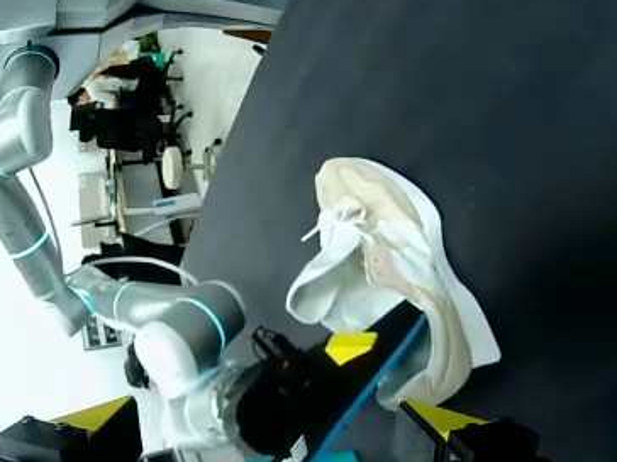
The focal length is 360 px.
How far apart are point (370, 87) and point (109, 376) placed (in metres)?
3.191

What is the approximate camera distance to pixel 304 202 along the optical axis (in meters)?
0.537

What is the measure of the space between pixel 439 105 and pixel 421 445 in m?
0.327

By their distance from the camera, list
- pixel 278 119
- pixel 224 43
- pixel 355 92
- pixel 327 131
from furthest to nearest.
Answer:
1. pixel 224 43
2. pixel 278 119
3. pixel 327 131
4. pixel 355 92

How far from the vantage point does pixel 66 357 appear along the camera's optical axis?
2489mm

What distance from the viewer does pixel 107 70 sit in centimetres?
308.9

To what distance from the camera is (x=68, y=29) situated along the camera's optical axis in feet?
1.749

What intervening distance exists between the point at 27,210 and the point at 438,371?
0.641 m

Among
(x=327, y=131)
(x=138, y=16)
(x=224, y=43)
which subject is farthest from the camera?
(x=224, y=43)

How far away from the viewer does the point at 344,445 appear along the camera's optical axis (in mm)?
487

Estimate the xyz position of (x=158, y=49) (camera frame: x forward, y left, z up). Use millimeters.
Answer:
(4197, 1971, 2576)

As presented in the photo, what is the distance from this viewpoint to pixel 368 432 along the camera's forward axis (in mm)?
443

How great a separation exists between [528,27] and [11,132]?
0.686 meters

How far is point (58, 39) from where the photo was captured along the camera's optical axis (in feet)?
1.758

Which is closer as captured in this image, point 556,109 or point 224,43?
point 556,109

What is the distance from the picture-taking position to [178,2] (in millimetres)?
684

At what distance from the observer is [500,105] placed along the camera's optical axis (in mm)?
276

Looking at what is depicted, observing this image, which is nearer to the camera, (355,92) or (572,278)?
(572,278)

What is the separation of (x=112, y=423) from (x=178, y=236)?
3772 millimetres

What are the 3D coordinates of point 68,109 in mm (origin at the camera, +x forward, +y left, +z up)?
(3943, 3222, 1803)

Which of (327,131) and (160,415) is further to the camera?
(160,415)

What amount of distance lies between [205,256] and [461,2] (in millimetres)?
839

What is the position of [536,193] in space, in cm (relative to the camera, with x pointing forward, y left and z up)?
(25.9, -19.4, 3.6)
